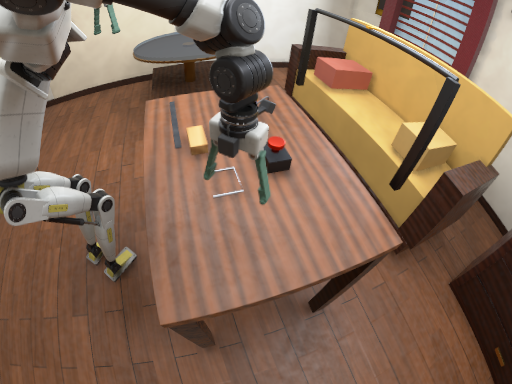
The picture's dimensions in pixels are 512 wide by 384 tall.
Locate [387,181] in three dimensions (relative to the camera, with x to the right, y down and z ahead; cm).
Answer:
(84.0, -6.7, 140.4)

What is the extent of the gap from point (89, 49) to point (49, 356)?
10.768ft

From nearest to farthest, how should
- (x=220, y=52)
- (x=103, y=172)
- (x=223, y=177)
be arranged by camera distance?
(x=220, y=52) < (x=223, y=177) < (x=103, y=172)

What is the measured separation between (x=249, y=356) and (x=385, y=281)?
3.138ft

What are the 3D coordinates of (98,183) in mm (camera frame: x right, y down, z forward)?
(-1265, -68, 1678)

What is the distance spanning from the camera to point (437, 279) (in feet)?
4.43

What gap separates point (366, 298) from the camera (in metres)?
1.27

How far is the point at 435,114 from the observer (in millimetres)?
544

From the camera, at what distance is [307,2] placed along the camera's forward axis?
2.75 m

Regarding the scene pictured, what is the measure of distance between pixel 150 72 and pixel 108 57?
64.8 cm

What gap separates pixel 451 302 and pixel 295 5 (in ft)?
12.74

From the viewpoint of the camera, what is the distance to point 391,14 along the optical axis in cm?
221.0

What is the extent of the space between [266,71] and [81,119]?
9.543 feet

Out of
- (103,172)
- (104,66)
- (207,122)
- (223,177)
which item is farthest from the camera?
(104,66)

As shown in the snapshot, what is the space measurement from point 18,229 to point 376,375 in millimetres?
2698

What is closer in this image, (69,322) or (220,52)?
(220,52)

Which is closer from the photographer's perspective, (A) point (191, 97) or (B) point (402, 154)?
(A) point (191, 97)

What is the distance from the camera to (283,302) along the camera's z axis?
124.7 cm

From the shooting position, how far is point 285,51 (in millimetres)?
3321

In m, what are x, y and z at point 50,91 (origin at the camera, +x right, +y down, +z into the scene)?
(-2.921, -1.428, 2.386)

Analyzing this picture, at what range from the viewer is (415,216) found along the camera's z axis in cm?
119.8

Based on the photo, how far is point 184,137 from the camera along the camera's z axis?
870 millimetres

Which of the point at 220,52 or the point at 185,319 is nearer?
the point at 220,52
